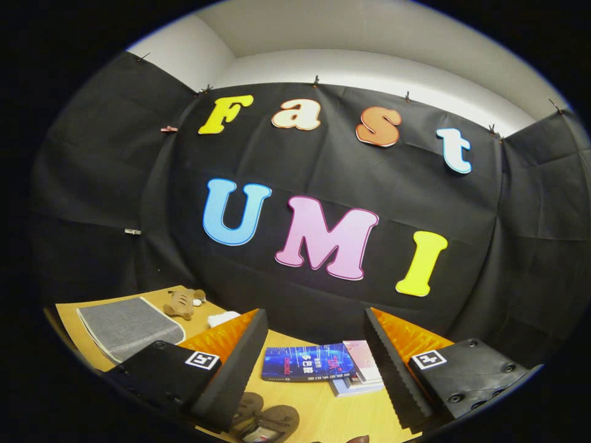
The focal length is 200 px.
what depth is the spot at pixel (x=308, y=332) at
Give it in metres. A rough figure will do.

About 0.77 metres.

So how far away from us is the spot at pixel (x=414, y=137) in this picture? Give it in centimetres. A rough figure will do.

About 71 centimetres.

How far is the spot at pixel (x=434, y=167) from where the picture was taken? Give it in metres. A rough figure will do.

About 0.68 metres.

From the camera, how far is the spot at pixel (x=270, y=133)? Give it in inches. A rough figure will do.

About 35 inches.

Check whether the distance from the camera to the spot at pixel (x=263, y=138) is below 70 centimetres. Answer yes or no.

No.

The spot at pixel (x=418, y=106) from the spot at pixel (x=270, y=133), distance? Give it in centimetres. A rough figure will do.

About 76 centimetres.

